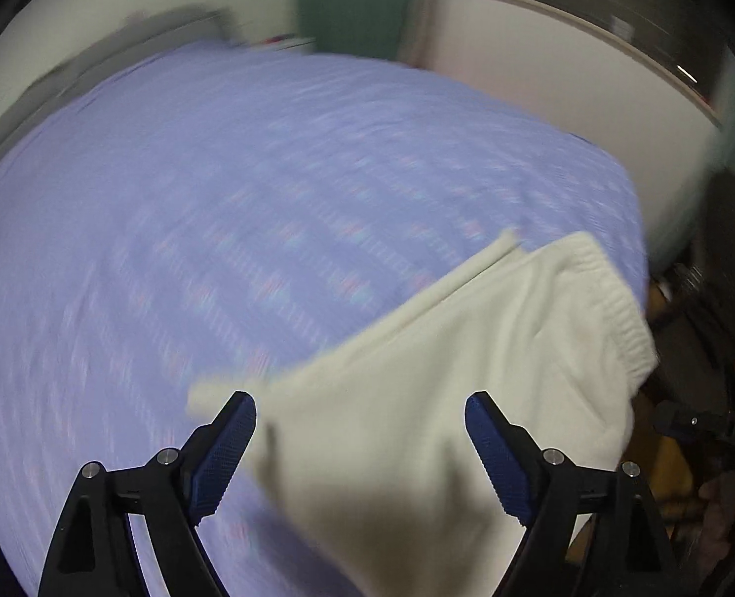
Looking at this photo, is point 486,103 or point 465,122 farther from where the picture was taken?
point 486,103
Straight-line distance, point 486,103 to point 255,134 (inches)? Digits only.
21.7
What's the range from the camera to point 313,140 (inches)? Digits only.
16.2
Which lies at the greater depth: point 127,317 or point 329,75?
point 329,75
point 255,134 further than 23 inches from cam
No
